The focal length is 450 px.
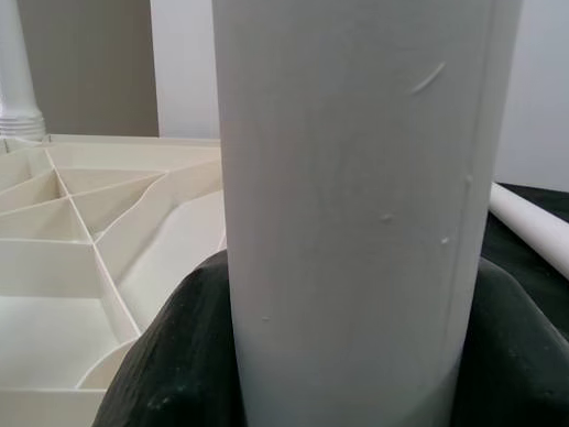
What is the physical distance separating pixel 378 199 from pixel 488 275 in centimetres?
2.8

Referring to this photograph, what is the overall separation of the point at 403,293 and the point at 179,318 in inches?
1.21

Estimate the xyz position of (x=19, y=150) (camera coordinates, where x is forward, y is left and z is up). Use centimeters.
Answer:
(44.5, 26.3, 6.3)

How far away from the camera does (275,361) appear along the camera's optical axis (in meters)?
0.06

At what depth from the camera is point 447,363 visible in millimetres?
61

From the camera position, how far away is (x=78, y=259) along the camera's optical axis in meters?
0.24

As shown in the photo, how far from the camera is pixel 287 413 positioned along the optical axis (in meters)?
0.06

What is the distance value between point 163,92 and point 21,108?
0.523 feet

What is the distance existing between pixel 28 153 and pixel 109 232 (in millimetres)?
231

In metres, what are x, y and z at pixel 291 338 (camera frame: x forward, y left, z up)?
(0.059, -0.001, -0.017)

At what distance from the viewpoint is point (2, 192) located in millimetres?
314

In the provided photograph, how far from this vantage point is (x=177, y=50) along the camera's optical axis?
0.53 meters

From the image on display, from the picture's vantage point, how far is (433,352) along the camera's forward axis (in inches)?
2.32

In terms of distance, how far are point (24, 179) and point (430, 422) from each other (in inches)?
15.71

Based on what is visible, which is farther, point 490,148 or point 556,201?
point 556,201

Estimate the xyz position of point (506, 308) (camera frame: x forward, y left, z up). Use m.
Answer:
(0.062, -0.032, -0.014)

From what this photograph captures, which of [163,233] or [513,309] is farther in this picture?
[163,233]

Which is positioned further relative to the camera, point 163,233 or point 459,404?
point 163,233

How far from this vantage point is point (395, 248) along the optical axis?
5.4 cm

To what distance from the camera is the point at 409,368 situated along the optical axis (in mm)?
58

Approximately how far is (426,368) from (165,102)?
21.51 inches
